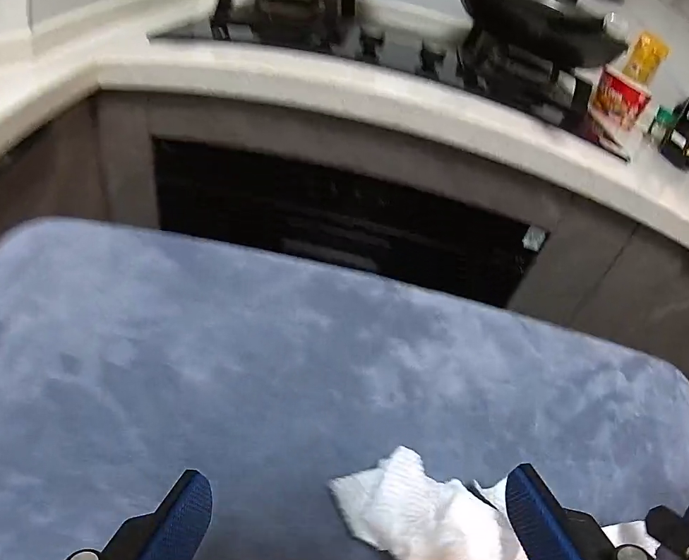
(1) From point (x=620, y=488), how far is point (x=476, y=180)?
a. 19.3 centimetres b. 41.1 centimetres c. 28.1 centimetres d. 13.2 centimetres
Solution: b. 41.1 centimetres
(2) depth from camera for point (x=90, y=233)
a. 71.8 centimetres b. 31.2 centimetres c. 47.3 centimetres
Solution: b. 31.2 centimetres
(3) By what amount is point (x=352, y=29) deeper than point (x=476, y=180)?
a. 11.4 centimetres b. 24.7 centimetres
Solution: a. 11.4 centimetres
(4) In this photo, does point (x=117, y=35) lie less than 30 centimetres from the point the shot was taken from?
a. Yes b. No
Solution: b. No
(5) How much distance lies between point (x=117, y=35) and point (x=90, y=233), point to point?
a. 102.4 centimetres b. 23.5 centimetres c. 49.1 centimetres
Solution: c. 49.1 centimetres
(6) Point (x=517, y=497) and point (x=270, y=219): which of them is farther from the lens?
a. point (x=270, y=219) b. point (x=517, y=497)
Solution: a. point (x=270, y=219)
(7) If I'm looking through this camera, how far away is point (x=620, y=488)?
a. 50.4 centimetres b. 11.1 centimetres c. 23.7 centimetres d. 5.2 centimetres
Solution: c. 23.7 centimetres
